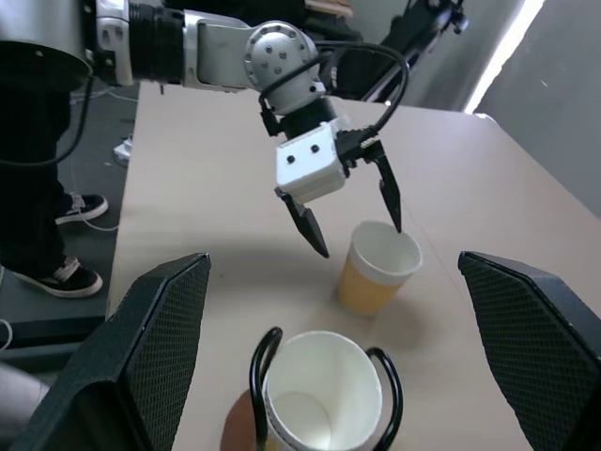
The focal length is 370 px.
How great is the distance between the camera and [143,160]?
0.51 meters

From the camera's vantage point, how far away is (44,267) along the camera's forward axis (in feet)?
3.56

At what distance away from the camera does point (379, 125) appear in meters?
0.29

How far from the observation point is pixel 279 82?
0.30 m

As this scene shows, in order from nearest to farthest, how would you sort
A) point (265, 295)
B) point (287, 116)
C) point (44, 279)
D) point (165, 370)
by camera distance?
point (165, 370) → point (287, 116) → point (265, 295) → point (44, 279)

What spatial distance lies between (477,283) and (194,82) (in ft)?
0.98

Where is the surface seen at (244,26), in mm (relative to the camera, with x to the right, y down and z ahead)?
(-43, -168, 310)

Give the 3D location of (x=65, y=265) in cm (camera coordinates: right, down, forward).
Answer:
(-71.1, 12.1, 113.6)

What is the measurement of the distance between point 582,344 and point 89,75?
1.117 ft

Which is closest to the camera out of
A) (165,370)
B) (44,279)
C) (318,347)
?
(165,370)

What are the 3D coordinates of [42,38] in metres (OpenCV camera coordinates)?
(-0.171, -0.127, 0.249)

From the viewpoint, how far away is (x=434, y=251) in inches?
19.90

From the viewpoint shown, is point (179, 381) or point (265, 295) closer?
point (179, 381)

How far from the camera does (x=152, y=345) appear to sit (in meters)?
0.07

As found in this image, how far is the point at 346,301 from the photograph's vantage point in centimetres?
40.5

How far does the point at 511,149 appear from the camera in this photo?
2.615 feet

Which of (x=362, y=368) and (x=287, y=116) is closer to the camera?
(x=362, y=368)

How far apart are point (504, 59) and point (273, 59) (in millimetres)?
1170

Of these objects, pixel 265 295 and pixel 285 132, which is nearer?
pixel 285 132

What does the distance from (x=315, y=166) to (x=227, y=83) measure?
12.1 centimetres

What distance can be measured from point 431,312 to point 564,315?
0.39 m

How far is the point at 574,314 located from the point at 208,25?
0.32m

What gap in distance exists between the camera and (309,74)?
1.018 feet
